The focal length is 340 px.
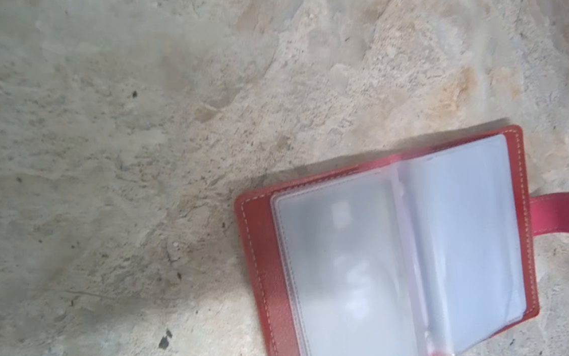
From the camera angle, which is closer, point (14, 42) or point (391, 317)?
point (14, 42)

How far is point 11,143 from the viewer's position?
4.96 inches

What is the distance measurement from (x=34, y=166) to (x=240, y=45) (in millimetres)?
87

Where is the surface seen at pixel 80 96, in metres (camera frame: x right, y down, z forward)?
(-0.074, -0.028, 0.132)

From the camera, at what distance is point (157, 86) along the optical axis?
5.45 inches

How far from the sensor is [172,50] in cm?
14.0

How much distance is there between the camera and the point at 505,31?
0.183m

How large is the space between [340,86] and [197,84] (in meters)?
0.063

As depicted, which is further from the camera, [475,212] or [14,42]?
[475,212]

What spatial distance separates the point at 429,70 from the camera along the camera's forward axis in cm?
17.0

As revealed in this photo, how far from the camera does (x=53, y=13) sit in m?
0.130

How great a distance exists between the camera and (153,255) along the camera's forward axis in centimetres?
13.7

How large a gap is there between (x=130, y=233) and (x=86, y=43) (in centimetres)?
6.7

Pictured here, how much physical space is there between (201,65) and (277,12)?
1.57 inches

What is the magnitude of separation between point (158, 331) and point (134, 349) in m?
0.010

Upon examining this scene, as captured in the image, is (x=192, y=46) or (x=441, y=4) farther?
(x=441, y=4)

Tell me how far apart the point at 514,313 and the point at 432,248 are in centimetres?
6.2

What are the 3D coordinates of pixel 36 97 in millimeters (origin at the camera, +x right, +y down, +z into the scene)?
(-88, -26, 128)

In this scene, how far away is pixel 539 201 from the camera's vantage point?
0.184m

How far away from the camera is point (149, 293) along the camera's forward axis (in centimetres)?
13.7

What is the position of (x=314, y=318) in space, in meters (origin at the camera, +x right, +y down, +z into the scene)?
(0.014, 0.062, 0.154)
